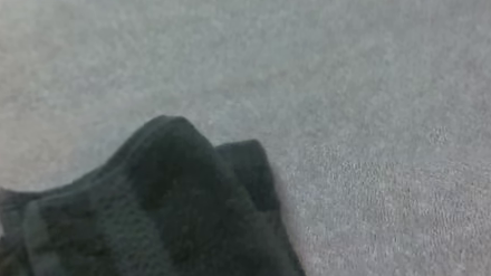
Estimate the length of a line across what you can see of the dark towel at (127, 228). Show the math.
True size: about 16.3 cm
Endpoints: (2, 228), (285, 228)
Size in pixels = 285 - 2 = 283 px
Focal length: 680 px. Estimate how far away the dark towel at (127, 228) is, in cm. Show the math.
Distance from the camera = focal length * true size / size in pixels = 680 * 16.3 / 283 = 39.2 cm
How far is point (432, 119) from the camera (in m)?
0.428
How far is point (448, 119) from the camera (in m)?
0.427
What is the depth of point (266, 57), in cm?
44.7
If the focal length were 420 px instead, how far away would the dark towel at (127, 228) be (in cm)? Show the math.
Distance from the camera = focal length * true size / size in pixels = 420 * 16.3 / 283 = 24.2 cm
